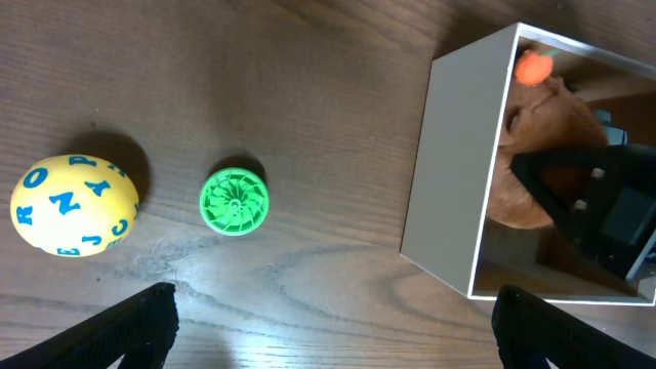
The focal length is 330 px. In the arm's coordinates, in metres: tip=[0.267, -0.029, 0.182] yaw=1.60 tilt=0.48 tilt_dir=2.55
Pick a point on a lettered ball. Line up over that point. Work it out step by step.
Lettered ball: at (74, 196)
Going straight down, the gripper lands at: (265, 213)
Offset right in the picture ≈ -0.112 m
Offset up in the picture ≈ 0.020 m
Picture right, in the arm's axes = (cos(yaw), sin(yaw)) = (cos(1.60), sin(1.60)) = (-0.029, 1.000)
Picture up, in the arm's axes = (-sin(yaw), cos(yaw)) = (-1.000, -0.029)
Move = offset right × picture right + offset up × picture up = -0.112 × (-0.029, 1.000) + 0.020 × (-1.000, -0.029) = (-0.017, -0.113) m
Goal = tip + move = (0.267, -0.029) + (-0.017, -0.113) = (0.250, -0.142) m
Length of the move = √((-0.017)² + (-0.113)²) = 0.114 m
Lined up before the move (within 0.02 m)? 0.114 ≥ 0.02, so no
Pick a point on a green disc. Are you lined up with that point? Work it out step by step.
Green disc: at (233, 201)
Going straight down, the gripper lands at: (265, 213)
Offset right in the picture ≈ -0.024 m
Offset up in the picture ≈ 0.011 m
Picture right, in the arm's axes = (cos(yaw), sin(yaw)) = (cos(1.60), sin(1.60)) = (-0.029, 1.000)
Picture up, in the arm's axes = (-sin(yaw), cos(yaw)) = (-1.000, -0.029)
Move = offset right × picture right + offset up × picture up = -0.024 × (-0.029, 1.000) + 0.011 × (-1.000, -0.029) = (-0.010, -0.024) m
Goal = tip + move = (0.267, -0.029) + (-0.010, -0.024) = (0.257, -0.053) m
Length of the move = √((-0.010)² + (-0.024)²) = 0.026 m
Lined up (within 0.02 m)? 0.026 ≥ 0.02, so no
